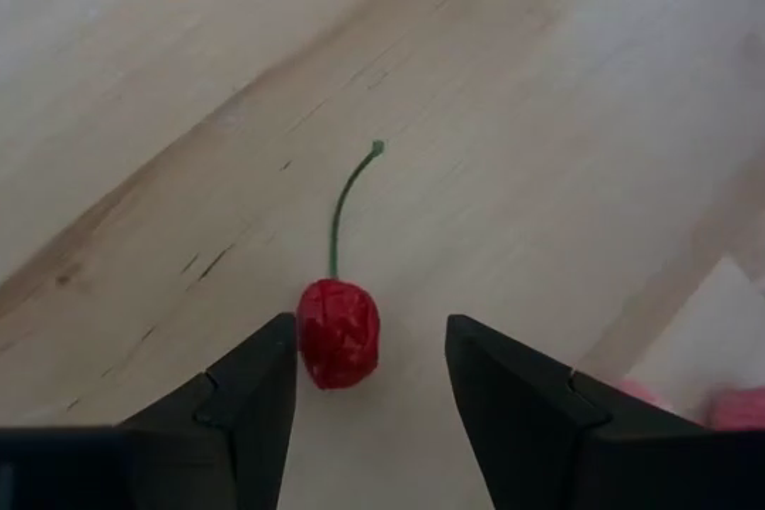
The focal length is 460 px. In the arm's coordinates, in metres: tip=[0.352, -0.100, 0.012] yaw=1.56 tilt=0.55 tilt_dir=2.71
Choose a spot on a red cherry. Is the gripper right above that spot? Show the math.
Red cherry: pixel (339, 333)
Where the gripper would land: (370, 339)
Gap right in the picture ≈ -0.008 m
Gap up in the picture ≈ 0.001 m
Picture right, in the arm's axes = (cos(yaw), sin(yaw)) = (cos(1.56), sin(1.56)) = (0.011, 1.000)
Picture up, in the arm's axes = (-sin(yaw), cos(yaw)) = (-1.000, 0.011)
Move = gap right × picture right + gap up × picture up = -0.008 × (0.011, 1.000) + 0.001 × (-1.000, 0.011) = (-0.001, -0.008) m
New position = tip + move = (0.352, -0.100) + (-0.001, -0.008) = (0.351, -0.108) m
Length of the move = √((-0.001)² + (-0.008)²) = 0.008 m
Lined up (within 0.02 m)? 0.008 < 0.02, so yes
